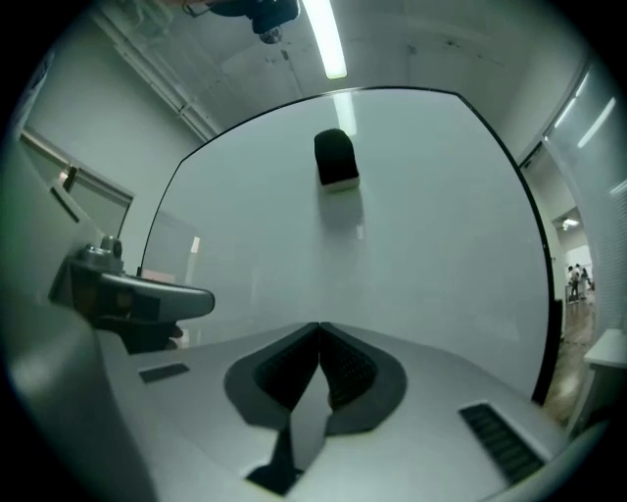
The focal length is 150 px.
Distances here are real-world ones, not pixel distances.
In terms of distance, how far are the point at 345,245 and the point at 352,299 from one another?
6.5 cm

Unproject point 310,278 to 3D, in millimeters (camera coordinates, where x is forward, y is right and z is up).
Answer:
(181, -7, -36)

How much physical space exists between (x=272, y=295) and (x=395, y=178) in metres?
0.235

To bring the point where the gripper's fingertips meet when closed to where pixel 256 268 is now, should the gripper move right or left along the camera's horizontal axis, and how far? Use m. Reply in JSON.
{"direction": "left", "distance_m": 0.082}

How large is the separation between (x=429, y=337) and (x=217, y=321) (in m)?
0.303

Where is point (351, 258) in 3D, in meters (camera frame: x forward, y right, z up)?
(0.173, 0.042, -0.010)

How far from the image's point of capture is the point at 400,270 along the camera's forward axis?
153 mm

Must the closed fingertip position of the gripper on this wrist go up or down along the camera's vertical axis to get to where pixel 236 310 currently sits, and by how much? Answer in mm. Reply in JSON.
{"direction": "down", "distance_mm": 39}

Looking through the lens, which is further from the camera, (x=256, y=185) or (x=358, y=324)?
(x=256, y=185)

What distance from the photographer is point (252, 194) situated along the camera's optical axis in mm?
257

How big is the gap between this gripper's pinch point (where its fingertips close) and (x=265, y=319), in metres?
0.106

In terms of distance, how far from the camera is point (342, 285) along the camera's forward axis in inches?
6.59

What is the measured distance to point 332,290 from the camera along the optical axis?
0.555ft

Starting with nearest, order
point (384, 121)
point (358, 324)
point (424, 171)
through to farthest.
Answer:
point (358, 324)
point (424, 171)
point (384, 121)

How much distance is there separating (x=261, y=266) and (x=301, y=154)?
0.708ft

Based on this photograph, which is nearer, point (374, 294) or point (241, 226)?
point (374, 294)

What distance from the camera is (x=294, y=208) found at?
0.218m

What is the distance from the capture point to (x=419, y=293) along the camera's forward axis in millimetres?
139

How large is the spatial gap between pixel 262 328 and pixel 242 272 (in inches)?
3.56

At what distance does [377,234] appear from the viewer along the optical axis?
171 mm

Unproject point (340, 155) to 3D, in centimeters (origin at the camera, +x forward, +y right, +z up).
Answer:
(16.7, 3.1, 12.0)

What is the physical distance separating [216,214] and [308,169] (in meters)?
0.216

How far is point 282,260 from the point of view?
0.654 ft

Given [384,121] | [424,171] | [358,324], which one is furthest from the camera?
[384,121]

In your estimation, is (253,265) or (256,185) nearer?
(253,265)

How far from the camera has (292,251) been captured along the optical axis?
0.198 m

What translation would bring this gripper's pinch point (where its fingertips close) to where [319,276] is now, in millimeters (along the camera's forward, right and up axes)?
(72, 12, 22)
